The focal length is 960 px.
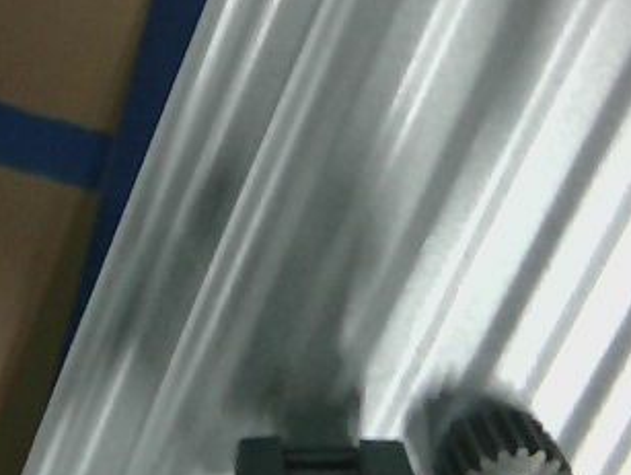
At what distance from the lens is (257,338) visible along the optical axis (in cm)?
16.4

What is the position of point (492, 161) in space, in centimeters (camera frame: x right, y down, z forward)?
(2.9, -1.2, 15.7)

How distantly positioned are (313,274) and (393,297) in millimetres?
14

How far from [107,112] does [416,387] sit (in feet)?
0.231

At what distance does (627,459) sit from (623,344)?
2.2 centimetres

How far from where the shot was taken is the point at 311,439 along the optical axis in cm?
17.0

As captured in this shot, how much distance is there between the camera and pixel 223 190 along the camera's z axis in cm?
15.4

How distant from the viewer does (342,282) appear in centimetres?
16.2

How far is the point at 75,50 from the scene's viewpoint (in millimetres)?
147

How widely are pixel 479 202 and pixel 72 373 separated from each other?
71 mm

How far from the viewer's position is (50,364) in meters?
0.164

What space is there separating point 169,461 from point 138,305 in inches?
1.21

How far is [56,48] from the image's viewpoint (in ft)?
0.480

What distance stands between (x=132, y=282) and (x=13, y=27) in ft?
0.146

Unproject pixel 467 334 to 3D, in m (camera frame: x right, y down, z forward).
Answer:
(0.026, 0.016, 0.166)

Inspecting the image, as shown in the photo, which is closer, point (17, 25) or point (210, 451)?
point (17, 25)

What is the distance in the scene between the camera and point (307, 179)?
0.155 meters

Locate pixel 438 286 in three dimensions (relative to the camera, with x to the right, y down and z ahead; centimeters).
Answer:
(2.0, 0.8, 16.3)

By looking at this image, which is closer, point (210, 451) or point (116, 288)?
point (116, 288)

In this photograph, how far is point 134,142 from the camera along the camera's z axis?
152mm
